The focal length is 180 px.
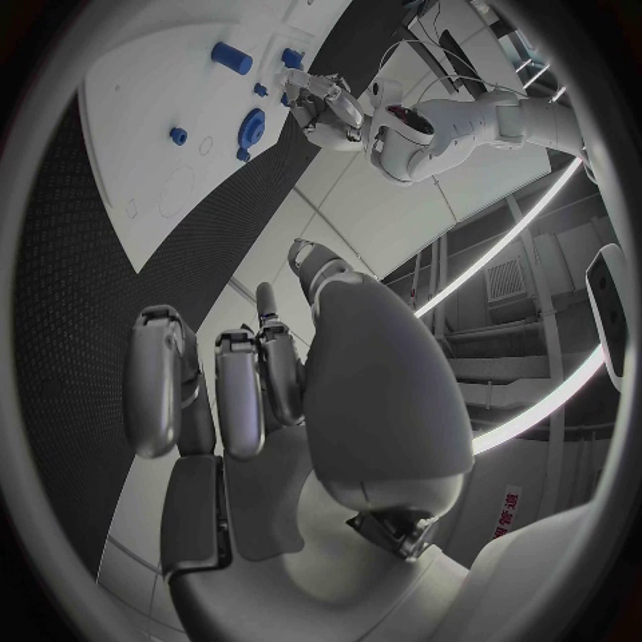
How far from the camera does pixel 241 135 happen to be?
213 mm

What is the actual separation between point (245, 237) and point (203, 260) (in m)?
0.32

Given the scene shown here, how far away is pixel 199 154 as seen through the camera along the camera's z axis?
0.554 feet

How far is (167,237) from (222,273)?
0.49 meters

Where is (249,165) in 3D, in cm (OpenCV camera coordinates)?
(-15.2, -28.3, 33.3)

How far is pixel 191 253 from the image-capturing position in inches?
13.01

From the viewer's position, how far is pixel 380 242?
1.54 metres

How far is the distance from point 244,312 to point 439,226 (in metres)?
1.73

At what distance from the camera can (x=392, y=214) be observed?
55.21 inches

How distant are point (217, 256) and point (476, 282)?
3423 millimetres

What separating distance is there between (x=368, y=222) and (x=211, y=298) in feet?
4.45

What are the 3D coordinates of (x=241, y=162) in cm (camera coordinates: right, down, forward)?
(-14.8, -25.1, 28.5)

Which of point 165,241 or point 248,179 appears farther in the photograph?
point 248,179

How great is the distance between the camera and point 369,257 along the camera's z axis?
64.16 inches

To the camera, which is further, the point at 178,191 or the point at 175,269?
the point at 175,269

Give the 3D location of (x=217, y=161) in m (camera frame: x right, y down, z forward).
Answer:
(-0.155, -0.201, 0.215)

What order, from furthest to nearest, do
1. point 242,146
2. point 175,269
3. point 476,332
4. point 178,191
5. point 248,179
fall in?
point 476,332 → point 248,179 → point 175,269 → point 242,146 → point 178,191

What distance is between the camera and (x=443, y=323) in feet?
6.77

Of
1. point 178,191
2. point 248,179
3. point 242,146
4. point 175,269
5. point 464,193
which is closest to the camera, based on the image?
point 178,191

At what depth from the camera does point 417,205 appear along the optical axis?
1303 mm

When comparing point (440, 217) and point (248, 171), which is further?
point (440, 217)

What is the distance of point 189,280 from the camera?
1.275 ft

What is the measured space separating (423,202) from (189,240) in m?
1.69
